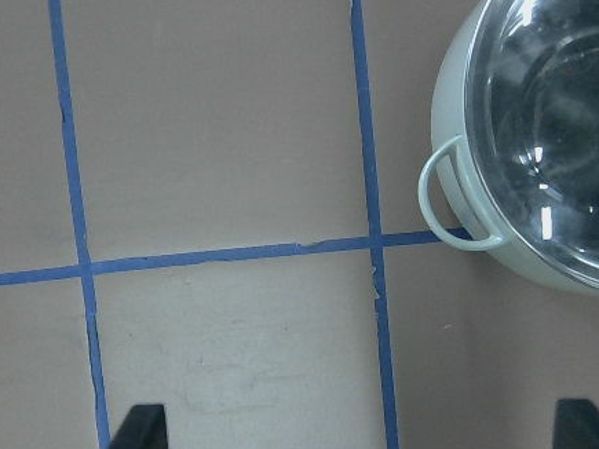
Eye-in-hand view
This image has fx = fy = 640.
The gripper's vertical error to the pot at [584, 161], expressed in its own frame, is 1.9 inches up.
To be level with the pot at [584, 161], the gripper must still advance 12.1 inches.
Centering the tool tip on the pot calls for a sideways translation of 6.7 inches right.
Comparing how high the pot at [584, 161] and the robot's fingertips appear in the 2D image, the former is higher.
